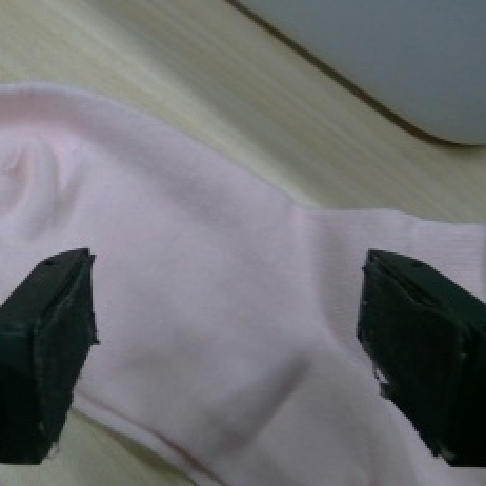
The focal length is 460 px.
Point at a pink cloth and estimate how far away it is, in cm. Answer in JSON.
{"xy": [24, 173], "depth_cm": 15.1}
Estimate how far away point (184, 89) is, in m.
0.166
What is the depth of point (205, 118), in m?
0.161
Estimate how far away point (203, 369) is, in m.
0.129
